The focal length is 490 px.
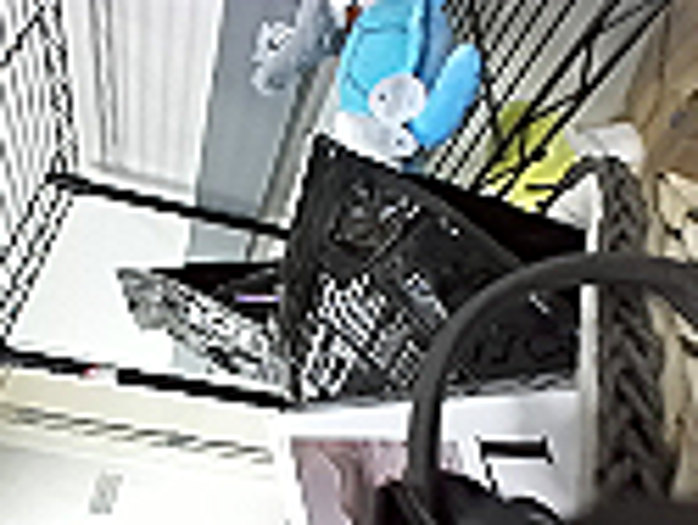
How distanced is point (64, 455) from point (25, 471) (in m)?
0.17

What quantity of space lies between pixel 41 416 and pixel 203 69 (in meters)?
2.33

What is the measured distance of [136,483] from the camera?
236.2 centimetres

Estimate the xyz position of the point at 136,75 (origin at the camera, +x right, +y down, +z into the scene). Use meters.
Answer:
(-0.299, -0.264, 0.685)

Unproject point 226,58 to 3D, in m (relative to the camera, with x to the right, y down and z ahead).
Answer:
(-0.155, -0.258, 0.616)

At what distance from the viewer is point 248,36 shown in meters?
0.59

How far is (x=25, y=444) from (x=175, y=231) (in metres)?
1.98

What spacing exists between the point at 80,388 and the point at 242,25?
2.34 meters

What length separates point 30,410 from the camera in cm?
231.9

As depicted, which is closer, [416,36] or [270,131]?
[416,36]

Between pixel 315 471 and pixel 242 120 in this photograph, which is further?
pixel 242 120

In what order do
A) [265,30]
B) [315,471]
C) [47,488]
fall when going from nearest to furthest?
[315,471] → [265,30] → [47,488]

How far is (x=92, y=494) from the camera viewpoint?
2.30m

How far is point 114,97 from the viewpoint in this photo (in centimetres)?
72.1

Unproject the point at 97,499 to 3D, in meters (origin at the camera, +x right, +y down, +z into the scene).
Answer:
(-1.193, 1.128, 2.280)

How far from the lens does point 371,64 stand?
404 millimetres

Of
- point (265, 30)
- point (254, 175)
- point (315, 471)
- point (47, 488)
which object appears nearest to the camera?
point (315, 471)

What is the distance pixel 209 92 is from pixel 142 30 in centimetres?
11.4

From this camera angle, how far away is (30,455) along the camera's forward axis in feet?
7.59

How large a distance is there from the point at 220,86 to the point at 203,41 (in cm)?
6.3

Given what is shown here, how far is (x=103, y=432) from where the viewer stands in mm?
2365

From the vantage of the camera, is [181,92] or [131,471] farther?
[131,471]

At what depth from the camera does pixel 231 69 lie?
2.051 feet
